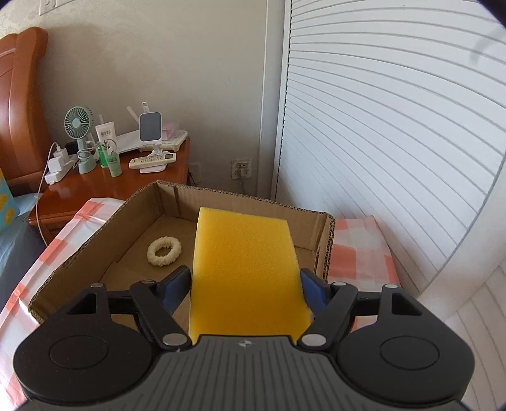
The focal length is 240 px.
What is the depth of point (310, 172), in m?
0.629
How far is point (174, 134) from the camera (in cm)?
71.3
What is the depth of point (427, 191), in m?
0.247
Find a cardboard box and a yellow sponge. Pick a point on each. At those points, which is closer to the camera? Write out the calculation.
Cardboard box: at (162, 209), depth ≈ 34.9 cm
Yellow sponge: at (246, 289), depth ≈ 11.8 cm
Depths: 11.8 < 34.9
Closer to the camera: yellow sponge
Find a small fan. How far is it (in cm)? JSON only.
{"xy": [78, 121], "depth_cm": 53.4}
